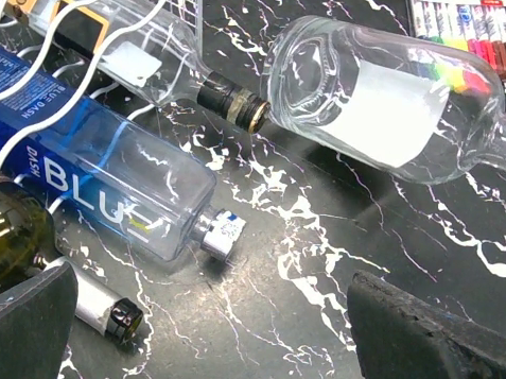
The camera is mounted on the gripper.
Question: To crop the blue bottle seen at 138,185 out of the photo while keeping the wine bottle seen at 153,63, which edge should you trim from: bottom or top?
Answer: bottom

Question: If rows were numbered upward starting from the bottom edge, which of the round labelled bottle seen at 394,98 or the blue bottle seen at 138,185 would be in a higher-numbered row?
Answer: the round labelled bottle

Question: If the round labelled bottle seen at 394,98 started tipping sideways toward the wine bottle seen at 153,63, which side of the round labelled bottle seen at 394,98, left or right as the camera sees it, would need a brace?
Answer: left

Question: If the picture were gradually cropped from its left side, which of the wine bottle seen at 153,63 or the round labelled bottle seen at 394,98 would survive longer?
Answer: the round labelled bottle

